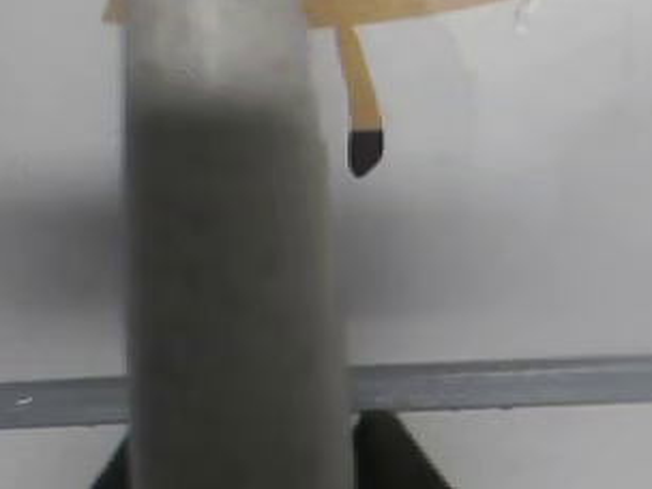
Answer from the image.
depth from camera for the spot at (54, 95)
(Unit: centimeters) Around 16 centimeters.
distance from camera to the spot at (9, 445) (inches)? I'd estimate 7 inches.
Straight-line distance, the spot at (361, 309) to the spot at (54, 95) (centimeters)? It's about 6 centimeters.
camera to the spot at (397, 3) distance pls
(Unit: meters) The camera is 0.16 meters from the spot at (397, 3).
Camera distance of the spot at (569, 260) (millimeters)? The camera is 163 millimeters from the spot at (569, 260).
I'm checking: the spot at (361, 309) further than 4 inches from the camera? Yes
